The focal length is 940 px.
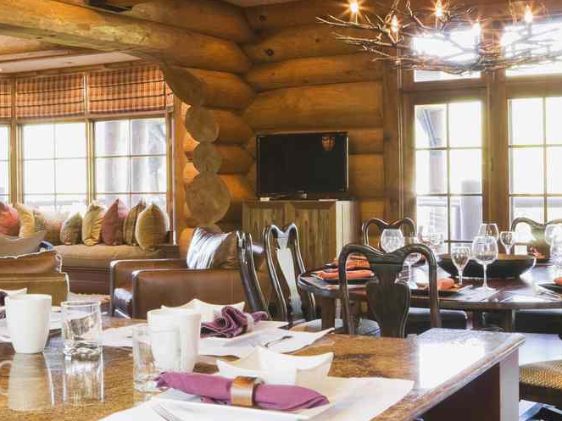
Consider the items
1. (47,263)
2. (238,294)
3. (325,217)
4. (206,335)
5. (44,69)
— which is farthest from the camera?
(44,69)

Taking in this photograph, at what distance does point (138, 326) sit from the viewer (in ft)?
6.47

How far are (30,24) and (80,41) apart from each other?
1.94ft

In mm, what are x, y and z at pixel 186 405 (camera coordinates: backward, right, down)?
(-1274, -128, 266)

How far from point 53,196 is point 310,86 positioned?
401 cm

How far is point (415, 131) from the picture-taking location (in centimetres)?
857

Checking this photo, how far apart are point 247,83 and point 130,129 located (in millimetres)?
2312

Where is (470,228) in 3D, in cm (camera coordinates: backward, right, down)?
(-842, 162, 16)

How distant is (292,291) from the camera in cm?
756

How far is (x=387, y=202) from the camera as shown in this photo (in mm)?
8577

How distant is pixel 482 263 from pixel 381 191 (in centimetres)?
405

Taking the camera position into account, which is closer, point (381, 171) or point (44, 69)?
point (381, 171)

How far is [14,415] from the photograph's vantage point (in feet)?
4.21

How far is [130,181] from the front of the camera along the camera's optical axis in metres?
10.8

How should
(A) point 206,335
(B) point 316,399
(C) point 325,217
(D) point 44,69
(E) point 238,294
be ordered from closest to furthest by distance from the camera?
(B) point 316,399 → (A) point 206,335 → (E) point 238,294 → (C) point 325,217 → (D) point 44,69

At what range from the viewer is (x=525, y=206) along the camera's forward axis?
8199 mm

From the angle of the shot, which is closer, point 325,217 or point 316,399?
point 316,399

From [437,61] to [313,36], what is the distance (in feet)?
11.5

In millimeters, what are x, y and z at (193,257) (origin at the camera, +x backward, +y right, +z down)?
(-6668, -621, 331)

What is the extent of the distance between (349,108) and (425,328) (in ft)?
13.1

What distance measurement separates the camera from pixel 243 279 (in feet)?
15.1

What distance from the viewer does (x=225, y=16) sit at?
8529mm
